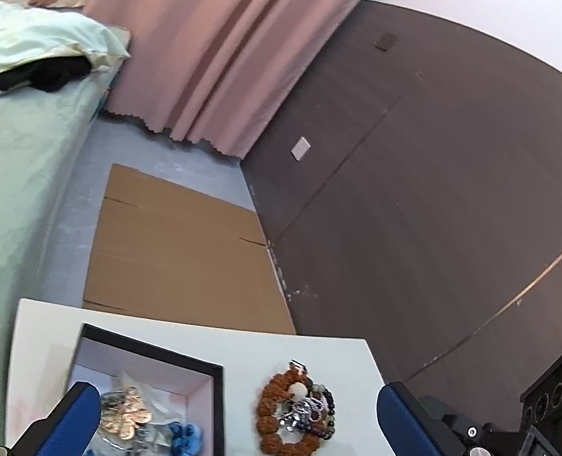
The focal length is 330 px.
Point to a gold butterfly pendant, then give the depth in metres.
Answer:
(126,412), 0.180 metres

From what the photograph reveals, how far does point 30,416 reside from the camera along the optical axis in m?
0.14

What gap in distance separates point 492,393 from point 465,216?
16.61 inches

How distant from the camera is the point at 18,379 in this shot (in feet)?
0.51

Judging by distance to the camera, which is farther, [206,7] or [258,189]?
[258,189]

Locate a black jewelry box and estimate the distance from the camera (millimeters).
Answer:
[219,451], 169 millimeters

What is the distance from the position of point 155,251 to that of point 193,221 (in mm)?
256

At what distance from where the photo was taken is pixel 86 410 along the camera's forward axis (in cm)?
7.6

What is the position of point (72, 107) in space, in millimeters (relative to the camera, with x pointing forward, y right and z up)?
(478, -354, 233)

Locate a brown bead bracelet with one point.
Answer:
[278, 425]

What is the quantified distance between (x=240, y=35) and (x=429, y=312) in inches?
50.35

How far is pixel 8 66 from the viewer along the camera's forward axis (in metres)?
0.37

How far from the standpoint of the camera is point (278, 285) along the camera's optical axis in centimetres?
121.2

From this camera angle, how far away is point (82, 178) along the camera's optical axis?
997 millimetres

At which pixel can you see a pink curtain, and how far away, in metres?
[224, 23], 1.224 metres

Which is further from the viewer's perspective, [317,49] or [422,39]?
[317,49]

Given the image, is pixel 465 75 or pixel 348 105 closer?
pixel 465 75

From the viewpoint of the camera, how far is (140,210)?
105.7 cm

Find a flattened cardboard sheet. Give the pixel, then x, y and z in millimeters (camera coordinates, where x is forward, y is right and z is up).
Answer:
(170, 253), at (996, -344, -76)

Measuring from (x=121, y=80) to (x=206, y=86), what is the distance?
15.20 inches

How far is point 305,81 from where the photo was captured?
1537mm

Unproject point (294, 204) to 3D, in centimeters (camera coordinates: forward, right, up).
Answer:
(131.8, 5.5, 9.4)
